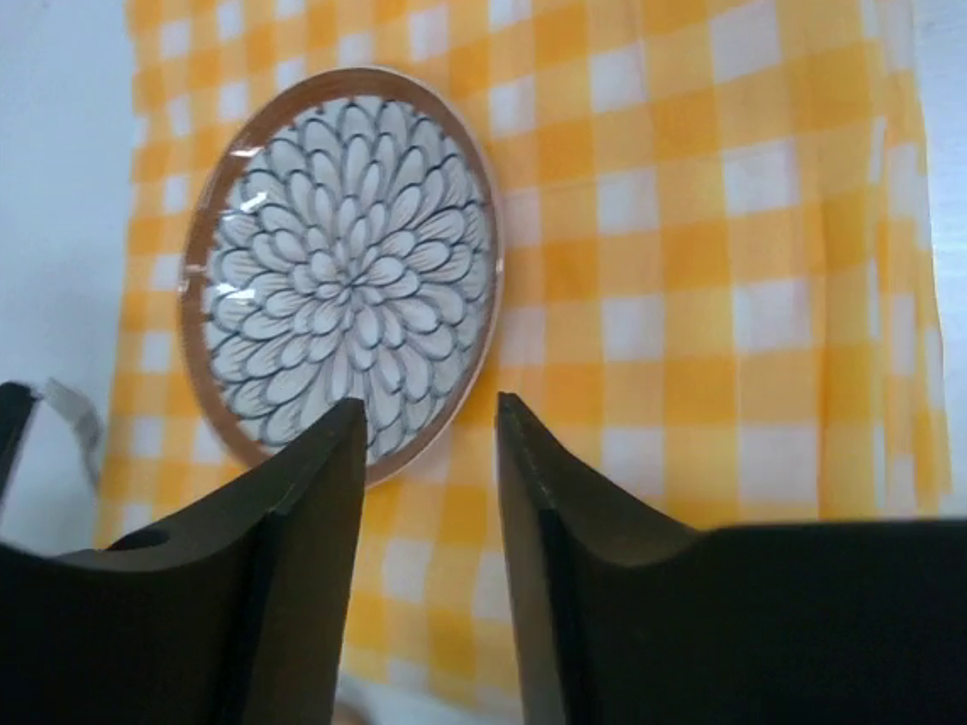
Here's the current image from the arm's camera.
The cloth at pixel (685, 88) is located 7.2 in from the end effector's fingertips.
For alignment with the plate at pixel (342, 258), the direction of travel is left.
Moving straight along its axis, the tool tip reaches the level of the plate after 6.7 in.
